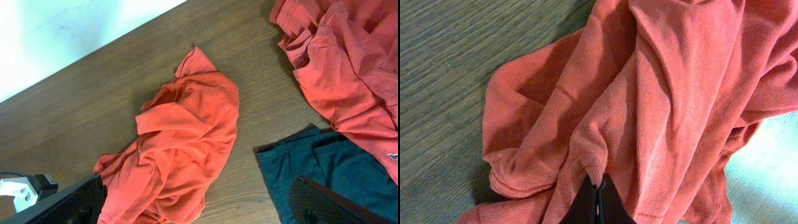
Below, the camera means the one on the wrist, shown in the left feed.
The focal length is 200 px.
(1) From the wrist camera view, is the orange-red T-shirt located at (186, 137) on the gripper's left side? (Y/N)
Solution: Y
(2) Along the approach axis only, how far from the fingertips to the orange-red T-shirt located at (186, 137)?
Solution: 21.6 cm
